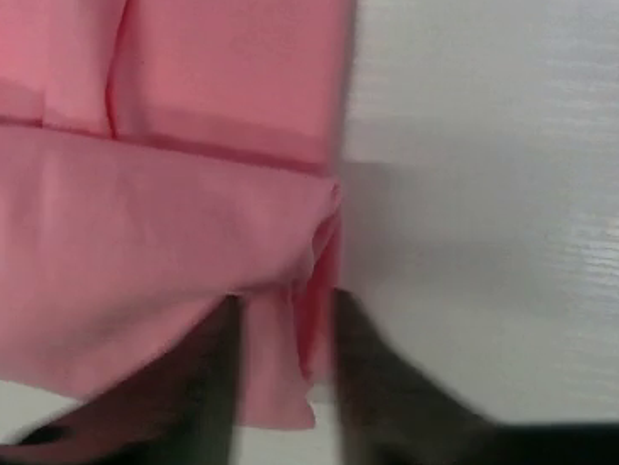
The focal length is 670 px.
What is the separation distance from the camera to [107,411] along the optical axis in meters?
0.084

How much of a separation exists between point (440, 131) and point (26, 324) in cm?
12.2

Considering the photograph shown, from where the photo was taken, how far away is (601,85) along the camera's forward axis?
0.154m

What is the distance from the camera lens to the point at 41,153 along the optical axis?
173 mm

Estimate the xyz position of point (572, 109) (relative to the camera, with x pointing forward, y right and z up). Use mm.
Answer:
(157, 62, 29)

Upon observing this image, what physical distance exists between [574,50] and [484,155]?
32 millimetres

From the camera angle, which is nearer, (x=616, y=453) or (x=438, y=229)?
(x=616, y=453)

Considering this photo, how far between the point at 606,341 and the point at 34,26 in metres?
0.171

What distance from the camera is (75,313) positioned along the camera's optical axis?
18.0cm

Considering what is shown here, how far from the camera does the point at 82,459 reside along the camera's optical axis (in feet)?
0.201

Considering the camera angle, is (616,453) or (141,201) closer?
(616,453)

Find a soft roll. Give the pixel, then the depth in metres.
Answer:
(19, 235), 0.176 metres

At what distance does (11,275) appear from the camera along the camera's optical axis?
0.179m

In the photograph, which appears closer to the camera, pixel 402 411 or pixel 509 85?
pixel 402 411

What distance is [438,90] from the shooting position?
163 millimetres

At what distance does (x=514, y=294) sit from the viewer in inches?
6.91

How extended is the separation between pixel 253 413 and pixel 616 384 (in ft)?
0.317

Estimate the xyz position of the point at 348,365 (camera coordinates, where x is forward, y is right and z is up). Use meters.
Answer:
(0.103, 0.006, -0.020)
